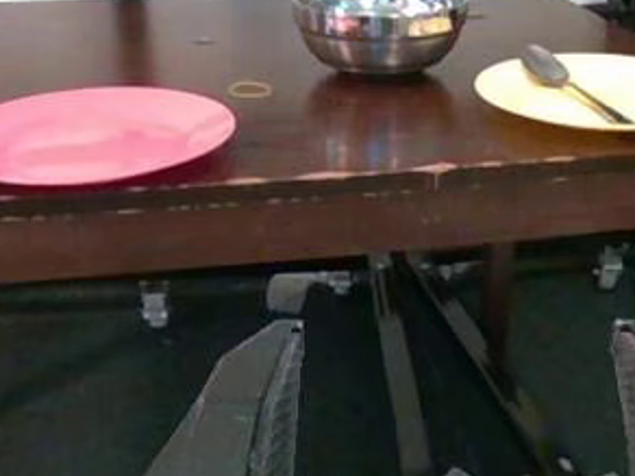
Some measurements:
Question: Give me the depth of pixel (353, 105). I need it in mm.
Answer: About 709 mm.

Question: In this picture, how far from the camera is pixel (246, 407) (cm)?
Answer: About 8.7 cm from the camera.

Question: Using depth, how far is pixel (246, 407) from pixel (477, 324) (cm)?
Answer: Best guess: 128.4 cm.

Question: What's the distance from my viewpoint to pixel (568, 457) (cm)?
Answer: Around 104.7 cm.

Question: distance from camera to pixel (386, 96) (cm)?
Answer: Maybe 73.2 cm.

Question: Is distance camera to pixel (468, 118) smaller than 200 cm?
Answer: yep

